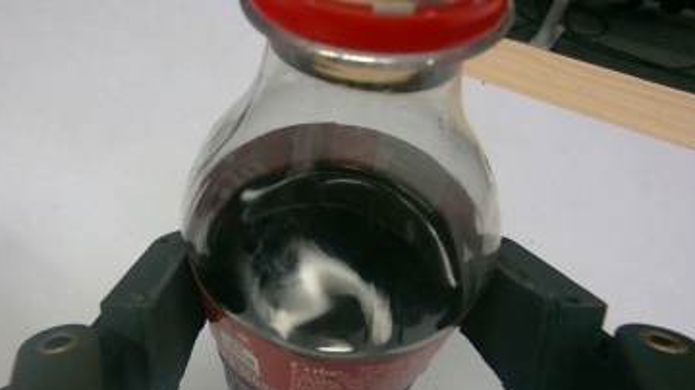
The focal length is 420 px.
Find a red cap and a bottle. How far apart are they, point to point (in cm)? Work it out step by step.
Red cap: pixel (377, 26), depth ~ 4.8 cm
Bottle: pixel (340, 226), depth ~ 6.7 cm
Gap in the image plane ~ 2.3 cm
Depth gap = 6.7 - 4.8 = 1.9 cm
Distance = sqrt(gap in the image plane**2 + depth gap**2) = sqrt(2.3**2 + 1.9**2) = 3.0 cm
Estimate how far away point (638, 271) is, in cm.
19.1
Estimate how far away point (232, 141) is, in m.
0.074
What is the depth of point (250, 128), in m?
0.071
